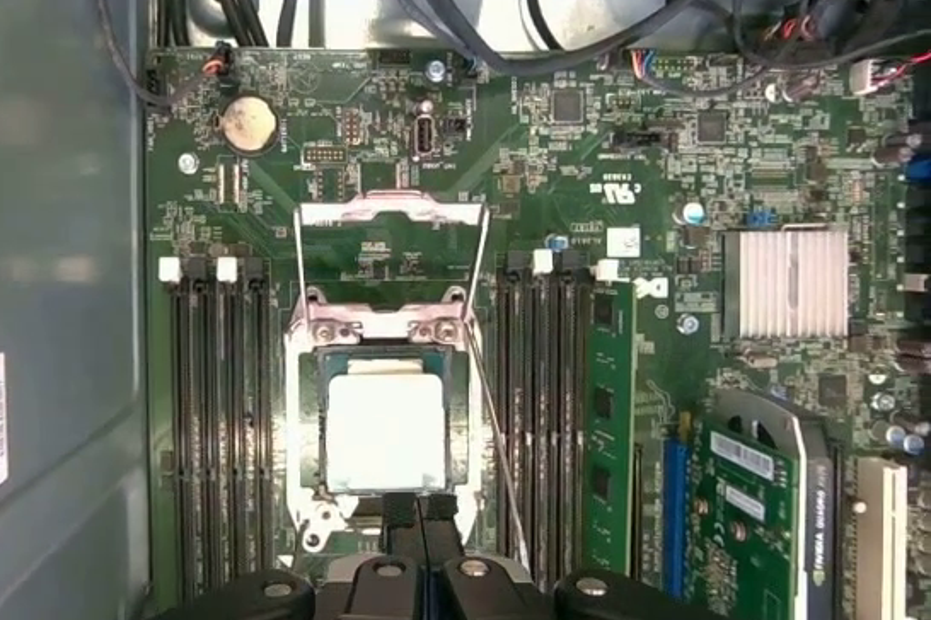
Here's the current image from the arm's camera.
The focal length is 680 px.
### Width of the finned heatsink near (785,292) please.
4.8 centimeters

